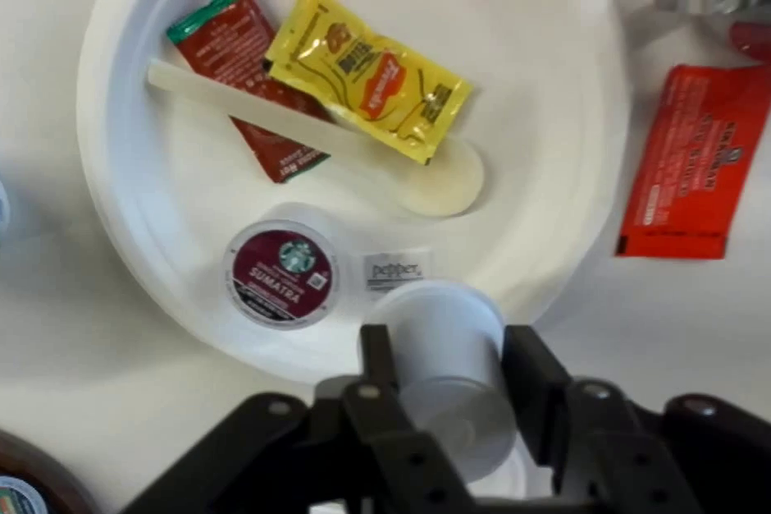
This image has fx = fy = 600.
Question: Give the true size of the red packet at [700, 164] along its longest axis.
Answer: 8.3 cm

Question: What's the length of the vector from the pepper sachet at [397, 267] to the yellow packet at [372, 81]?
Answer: 8.8 cm

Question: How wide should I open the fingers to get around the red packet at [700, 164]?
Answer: 4.8 cm

